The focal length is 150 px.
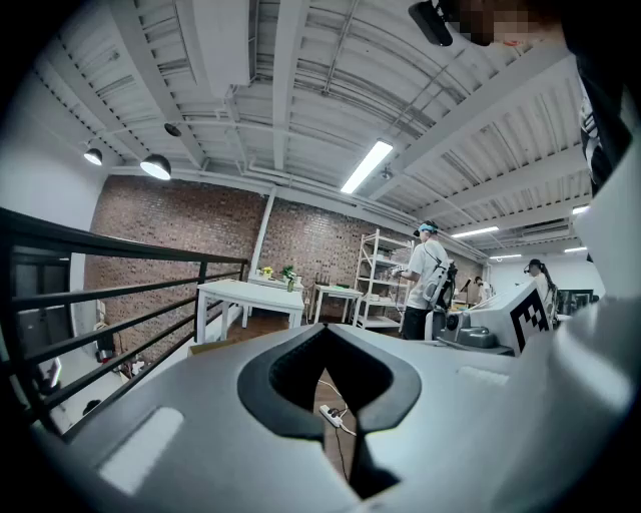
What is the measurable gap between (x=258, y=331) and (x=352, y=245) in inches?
90.35

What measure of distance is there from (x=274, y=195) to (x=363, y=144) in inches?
69.31

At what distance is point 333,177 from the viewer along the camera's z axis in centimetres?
271.6

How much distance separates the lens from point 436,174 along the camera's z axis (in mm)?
1989

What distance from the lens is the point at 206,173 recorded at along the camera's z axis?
7.407ft

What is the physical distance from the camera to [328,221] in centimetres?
298.6

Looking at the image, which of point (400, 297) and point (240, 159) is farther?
point (400, 297)

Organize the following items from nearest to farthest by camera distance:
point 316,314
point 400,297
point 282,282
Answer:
point 282,282, point 316,314, point 400,297

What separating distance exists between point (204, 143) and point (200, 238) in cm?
176.2

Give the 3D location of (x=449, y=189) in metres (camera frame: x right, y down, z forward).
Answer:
(2.406, -1.222, 2.227)

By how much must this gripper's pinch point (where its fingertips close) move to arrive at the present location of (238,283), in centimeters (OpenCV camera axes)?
(-78.2, 21.4, 119.6)

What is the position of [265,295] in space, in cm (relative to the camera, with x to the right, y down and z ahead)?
(-43.1, 31.5, 111.7)

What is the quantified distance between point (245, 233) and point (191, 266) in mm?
1210

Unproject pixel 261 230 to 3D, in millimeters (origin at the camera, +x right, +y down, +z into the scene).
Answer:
(-1048, -417, 2547)

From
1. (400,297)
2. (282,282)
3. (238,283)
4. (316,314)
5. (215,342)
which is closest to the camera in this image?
(215,342)

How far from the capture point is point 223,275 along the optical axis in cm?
163.2

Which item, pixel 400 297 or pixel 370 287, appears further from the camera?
pixel 400 297

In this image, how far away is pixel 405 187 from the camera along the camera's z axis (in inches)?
102.42

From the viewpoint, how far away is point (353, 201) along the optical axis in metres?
2.82

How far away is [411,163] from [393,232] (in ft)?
6.76

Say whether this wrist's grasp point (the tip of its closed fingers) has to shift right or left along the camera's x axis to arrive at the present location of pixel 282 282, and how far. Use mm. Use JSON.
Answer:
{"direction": "left", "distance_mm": 554}

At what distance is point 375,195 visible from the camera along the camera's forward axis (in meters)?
2.64

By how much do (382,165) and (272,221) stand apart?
2.10 m

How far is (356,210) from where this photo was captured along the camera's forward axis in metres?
3.14

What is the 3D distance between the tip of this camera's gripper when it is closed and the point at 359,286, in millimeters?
3113

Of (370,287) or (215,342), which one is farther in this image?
(370,287)

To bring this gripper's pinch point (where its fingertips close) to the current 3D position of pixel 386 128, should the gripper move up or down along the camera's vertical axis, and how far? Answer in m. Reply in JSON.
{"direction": "up", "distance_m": 1.595}
